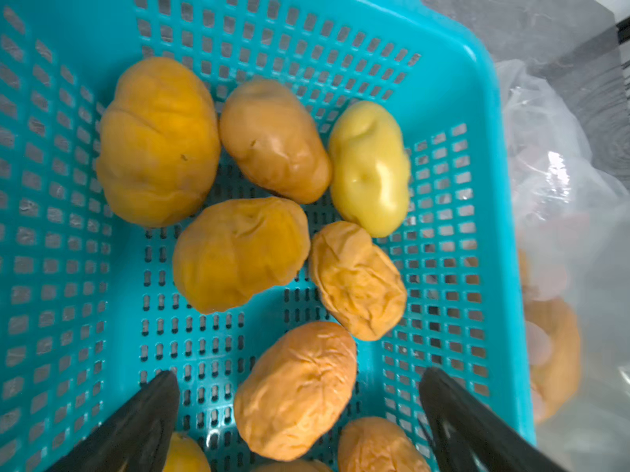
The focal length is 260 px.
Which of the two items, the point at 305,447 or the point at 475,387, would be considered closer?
the point at 305,447

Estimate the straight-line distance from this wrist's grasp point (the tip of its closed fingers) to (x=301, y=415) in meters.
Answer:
0.07

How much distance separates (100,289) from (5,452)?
0.07 m

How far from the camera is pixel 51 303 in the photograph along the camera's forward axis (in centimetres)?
11.2

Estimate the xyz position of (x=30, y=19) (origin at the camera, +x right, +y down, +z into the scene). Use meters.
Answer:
(-0.116, -0.083, 0.100)

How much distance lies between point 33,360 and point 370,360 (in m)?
0.21

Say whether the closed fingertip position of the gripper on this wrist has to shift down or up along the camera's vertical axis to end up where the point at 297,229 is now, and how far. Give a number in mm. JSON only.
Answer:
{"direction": "up", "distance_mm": 55}

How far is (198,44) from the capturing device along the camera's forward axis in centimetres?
14.8

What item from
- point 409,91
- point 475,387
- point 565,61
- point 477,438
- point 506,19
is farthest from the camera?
point 565,61

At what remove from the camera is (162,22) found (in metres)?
0.14

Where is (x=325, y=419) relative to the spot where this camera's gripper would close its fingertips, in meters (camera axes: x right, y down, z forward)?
(0.012, 0.047, 0.057)

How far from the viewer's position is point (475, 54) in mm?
175

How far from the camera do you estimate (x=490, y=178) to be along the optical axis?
6.78 inches

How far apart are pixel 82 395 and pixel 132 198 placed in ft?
0.34

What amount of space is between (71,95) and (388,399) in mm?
278

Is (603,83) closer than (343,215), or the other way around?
(343,215)

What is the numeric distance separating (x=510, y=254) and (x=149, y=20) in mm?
233

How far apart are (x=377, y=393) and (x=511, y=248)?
145 mm

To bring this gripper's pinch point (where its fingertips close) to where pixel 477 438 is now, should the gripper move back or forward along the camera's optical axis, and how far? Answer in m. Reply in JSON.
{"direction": "back", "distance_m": 0.026}

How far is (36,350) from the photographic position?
10.5 cm

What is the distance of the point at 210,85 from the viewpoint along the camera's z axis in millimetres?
171

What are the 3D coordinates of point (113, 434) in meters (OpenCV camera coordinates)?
(-0.051, 0.047, 0.063)

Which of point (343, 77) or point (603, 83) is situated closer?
point (343, 77)

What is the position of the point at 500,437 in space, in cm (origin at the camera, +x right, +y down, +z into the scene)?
(4.3, 4.4, 6.5)

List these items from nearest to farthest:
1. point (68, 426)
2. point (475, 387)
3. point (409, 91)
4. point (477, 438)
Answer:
point (477, 438) → point (68, 426) → point (475, 387) → point (409, 91)

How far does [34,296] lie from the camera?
0.10 m

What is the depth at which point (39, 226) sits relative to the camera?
0.10m
